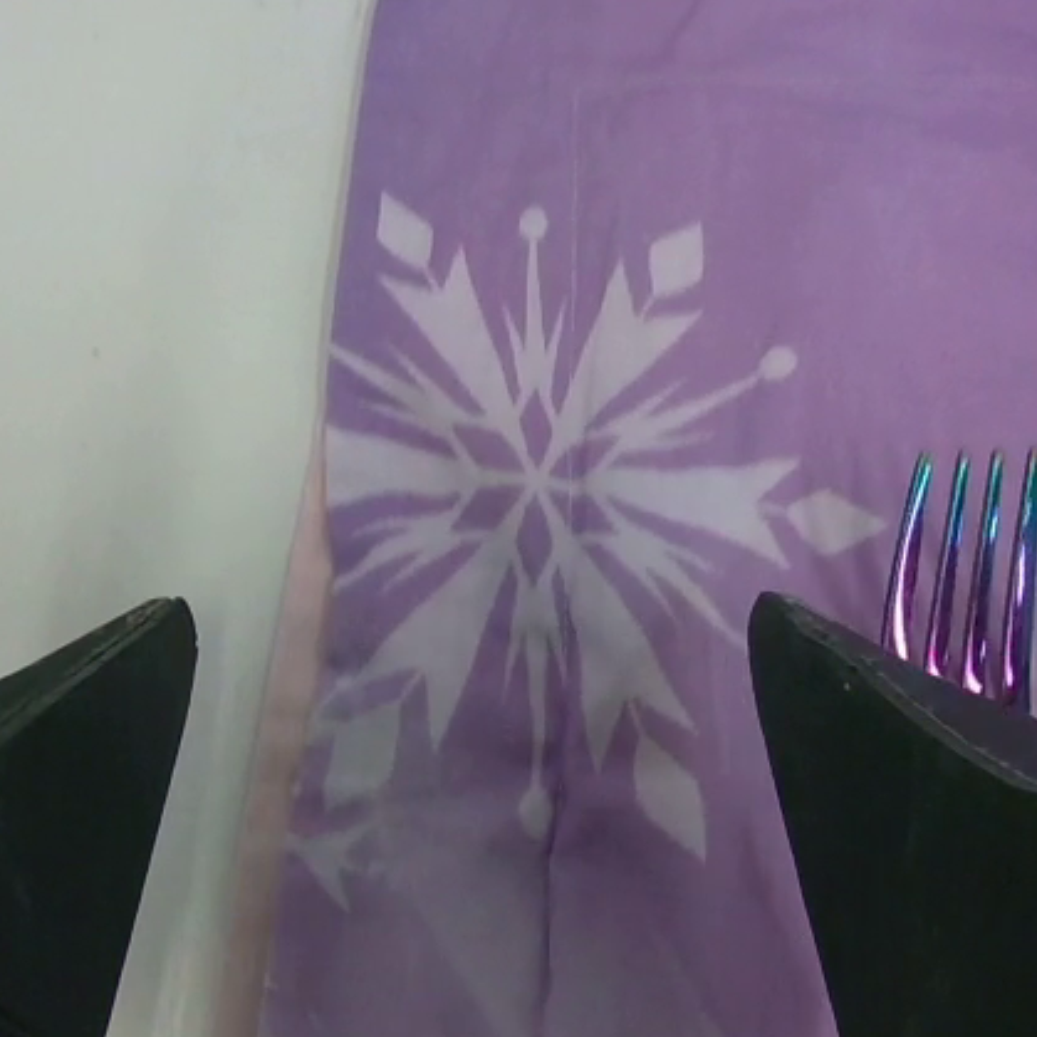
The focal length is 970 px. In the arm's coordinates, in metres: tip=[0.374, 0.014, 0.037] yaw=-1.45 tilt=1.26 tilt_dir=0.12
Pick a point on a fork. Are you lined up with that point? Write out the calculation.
Fork: at (1006, 671)
Going straight down, the gripper lands at: (467, 653)
Offset right in the picture ≈ 0.093 m
Offset up in the picture ≈ -0.002 m
Picture right, in the arm's axes = (cos(yaw), sin(yaw)) = (cos(-1.45), sin(-1.45)) = (0.121, -0.993)
Picture up, in the arm's axes = (-sin(yaw), cos(yaw)) = (0.993, 0.121)
Move = offset right · picture right + offset up · picture up = 0.093 · (0.121, -0.993) + (-0.002) · (0.993, 0.121) = (0.009, -0.093) m
Goal = tip + move = (0.374, 0.014) + (0.009, -0.093) = (0.383, -0.079) m
Length of the move = √(0.009² + (-0.093)²) = 0.093 m
Lined up (within 0.02 m)? 0.093 ≥ 0.02, so no
